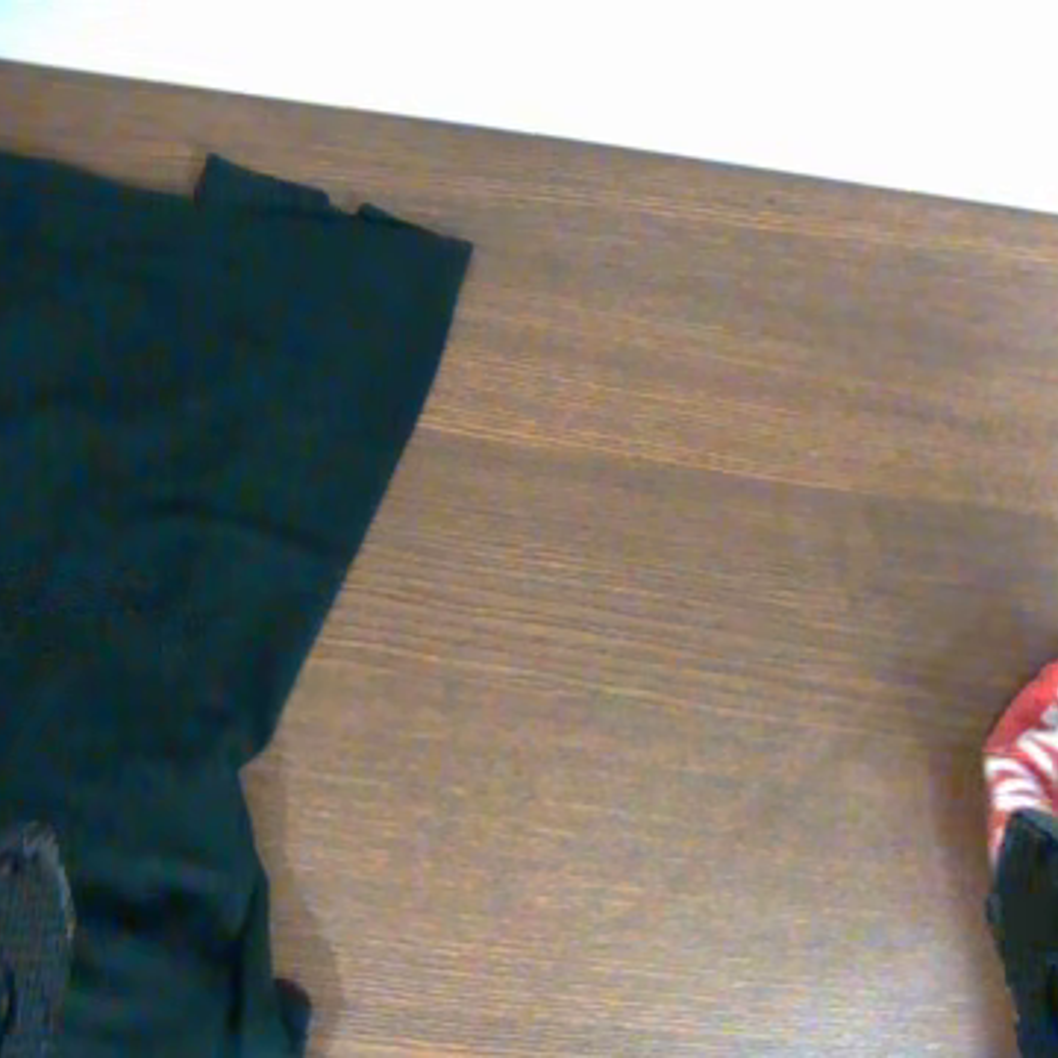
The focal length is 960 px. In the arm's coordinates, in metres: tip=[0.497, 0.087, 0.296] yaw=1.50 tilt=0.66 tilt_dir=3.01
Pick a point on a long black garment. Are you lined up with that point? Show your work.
Long black garment: at (127, 365)
Going straight down, the gripper lands at: (495, 758)
Offset right in the picture ≈ -0.161 m
Offset up in the picture ≈ 0.162 m
Picture right, in the arm's axes = (cos(yaw), sin(yaw)) = (cos(1.50), sin(1.50)) = (0.071, 0.997)
Picture up, in the arm's axes = (-sin(yaw), cos(yaw)) = (-0.997, 0.071)
Move = offset right · picture right + offset up · picture up = -0.161 · (0.071, 0.997) + 0.162 · (-0.997, 0.071) = (-0.173, -0.149) m
New position = tip + move = (0.497, 0.087) + (-0.173, -0.149) = (0.324, -0.062) m
Distance to move = √((-0.173)² + (-0.149)²) = 0.228 m
Lined up (within 0.02 m)? 0.228 ≥ 0.02, so no
